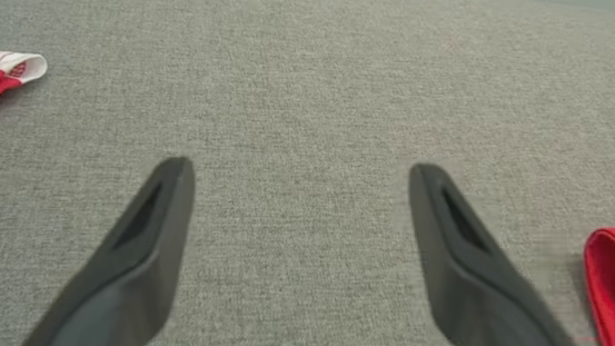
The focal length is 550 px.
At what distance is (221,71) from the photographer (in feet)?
0.869

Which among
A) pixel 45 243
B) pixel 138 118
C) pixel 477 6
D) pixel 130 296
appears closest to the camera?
pixel 130 296

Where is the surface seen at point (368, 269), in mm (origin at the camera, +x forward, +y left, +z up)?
(205, -22, -36)

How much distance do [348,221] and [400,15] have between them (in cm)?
18.0

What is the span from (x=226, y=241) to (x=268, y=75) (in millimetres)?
103

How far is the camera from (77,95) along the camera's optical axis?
0.771 ft

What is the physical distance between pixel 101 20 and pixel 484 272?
0.254m

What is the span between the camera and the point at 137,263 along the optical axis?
81 mm

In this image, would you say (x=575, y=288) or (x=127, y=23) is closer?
(x=575, y=288)

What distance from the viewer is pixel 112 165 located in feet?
0.695

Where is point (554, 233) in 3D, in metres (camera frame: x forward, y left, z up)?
(0.236, -0.105, -0.025)

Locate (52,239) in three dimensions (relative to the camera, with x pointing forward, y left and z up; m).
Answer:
(0.186, 0.089, -0.023)

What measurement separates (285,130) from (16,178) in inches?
4.41

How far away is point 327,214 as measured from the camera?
218mm

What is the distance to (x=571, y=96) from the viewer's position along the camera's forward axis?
0.311m

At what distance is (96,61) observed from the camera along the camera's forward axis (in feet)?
0.827

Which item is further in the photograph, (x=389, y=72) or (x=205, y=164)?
(x=389, y=72)

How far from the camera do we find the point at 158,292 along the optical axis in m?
0.085

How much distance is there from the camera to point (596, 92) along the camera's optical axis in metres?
0.320

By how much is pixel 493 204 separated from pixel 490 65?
0.372ft

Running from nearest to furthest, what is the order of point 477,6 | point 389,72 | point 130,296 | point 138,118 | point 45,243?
point 130,296 → point 45,243 → point 138,118 → point 389,72 → point 477,6

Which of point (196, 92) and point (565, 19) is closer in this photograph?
point (196, 92)

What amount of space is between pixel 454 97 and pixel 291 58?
89 millimetres
